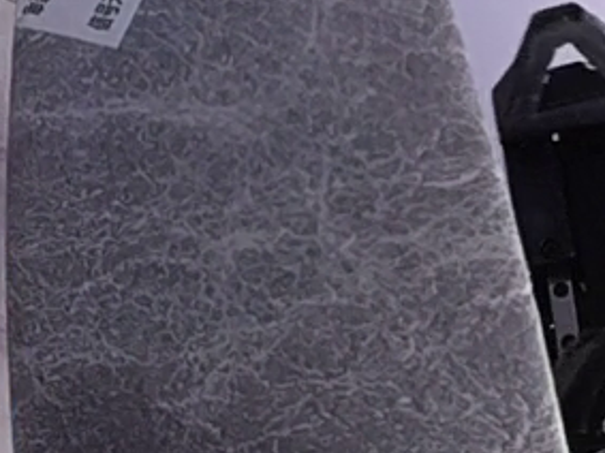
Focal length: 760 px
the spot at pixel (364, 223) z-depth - 9.0 cm
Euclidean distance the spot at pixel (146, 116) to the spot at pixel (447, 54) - 4.1 cm
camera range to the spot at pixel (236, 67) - 9.7 cm
